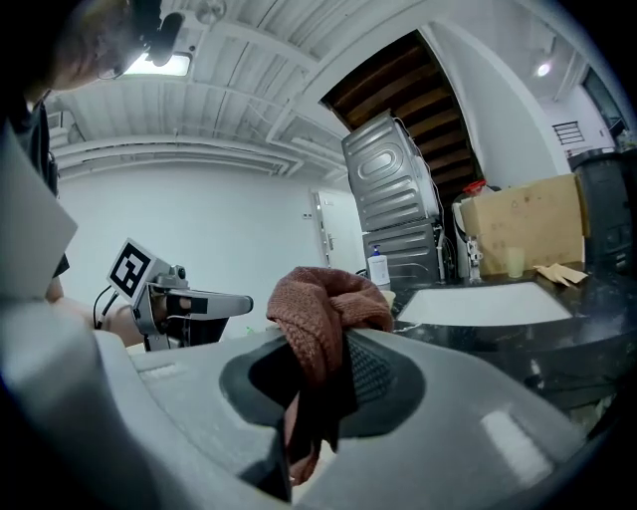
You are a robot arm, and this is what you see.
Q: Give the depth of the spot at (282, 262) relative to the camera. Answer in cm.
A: Maybe 225.2 cm.
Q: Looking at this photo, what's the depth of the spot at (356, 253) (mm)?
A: 3346 mm or so.
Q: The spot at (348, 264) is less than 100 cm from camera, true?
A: no
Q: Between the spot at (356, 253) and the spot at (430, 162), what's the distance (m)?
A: Somewhere around 2.248 m.
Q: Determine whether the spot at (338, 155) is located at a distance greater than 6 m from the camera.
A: no
